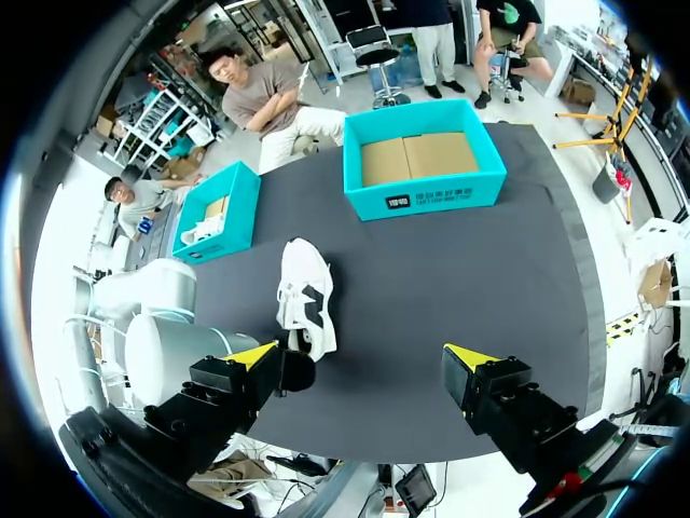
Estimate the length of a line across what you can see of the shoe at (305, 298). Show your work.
Real size ~ 11.9 cm
Endpoints: (277, 301), (329, 297)
Size in pixels = sqrt((329 - 277)**2 + (301 - 297)**2) = 52 px
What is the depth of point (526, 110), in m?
1.37
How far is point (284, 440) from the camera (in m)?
0.50
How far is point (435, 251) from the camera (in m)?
0.53
